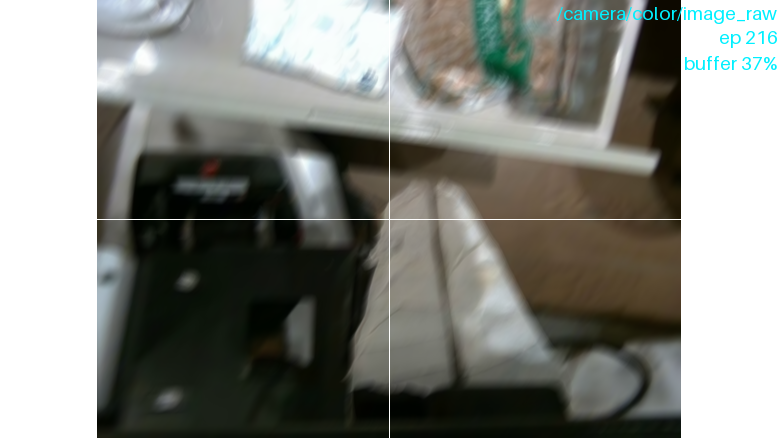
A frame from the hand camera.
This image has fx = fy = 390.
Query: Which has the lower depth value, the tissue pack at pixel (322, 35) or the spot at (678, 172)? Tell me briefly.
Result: The tissue pack at pixel (322, 35) is the nearer one.
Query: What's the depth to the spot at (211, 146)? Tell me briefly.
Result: Around 709 mm.
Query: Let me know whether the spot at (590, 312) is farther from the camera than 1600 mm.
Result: Nope.
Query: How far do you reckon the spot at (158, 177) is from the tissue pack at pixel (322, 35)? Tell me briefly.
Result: I'd say 442 mm.
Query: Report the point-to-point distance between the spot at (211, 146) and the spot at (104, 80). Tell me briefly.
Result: Roughly 361 mm in a straight line.
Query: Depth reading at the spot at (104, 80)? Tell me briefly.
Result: I'd estimate 354 mm.
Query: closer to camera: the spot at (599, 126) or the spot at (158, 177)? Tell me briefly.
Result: That's the spot at (599, 126).
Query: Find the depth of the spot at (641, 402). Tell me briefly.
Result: Depth: 601 mm.
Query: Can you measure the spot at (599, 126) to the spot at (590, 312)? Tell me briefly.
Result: Close to 800 mm.
